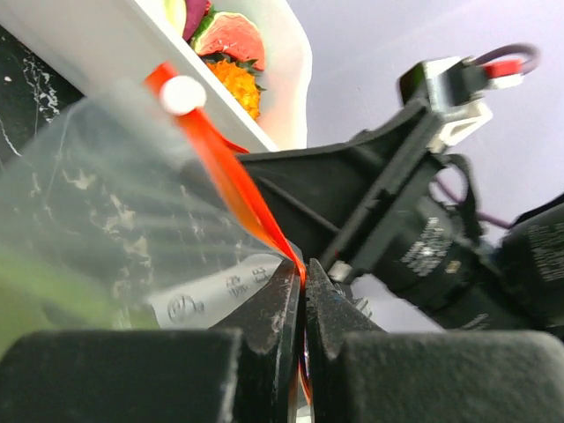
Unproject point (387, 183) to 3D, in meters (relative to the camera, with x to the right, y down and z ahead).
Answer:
(0.049, -0.013, 0.175)

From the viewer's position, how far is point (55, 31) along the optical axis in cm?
33.1

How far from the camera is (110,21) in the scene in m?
0.309

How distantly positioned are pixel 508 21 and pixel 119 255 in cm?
74.3

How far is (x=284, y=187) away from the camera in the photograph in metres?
0.184

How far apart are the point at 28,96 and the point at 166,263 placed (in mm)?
191

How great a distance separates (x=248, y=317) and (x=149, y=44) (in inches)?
11.78

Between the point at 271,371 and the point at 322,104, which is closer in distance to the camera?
the point at 271,371

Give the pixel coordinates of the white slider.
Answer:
[181,95]

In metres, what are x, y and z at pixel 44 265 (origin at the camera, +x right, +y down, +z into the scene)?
(-0.190, 0.044, 0.316)

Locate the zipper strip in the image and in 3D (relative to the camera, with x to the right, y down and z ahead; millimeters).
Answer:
[239,189], at (-19, -10, 174)

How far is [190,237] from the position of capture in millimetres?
374

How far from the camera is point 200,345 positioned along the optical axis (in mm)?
35

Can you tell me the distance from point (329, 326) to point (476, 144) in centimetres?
75.0

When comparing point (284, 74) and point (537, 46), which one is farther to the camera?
point (537, 46)

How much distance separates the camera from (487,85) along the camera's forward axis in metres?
0.218

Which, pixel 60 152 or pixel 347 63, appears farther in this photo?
pixel 347 63

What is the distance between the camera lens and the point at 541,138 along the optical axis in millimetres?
663

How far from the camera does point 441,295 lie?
201 millimetres
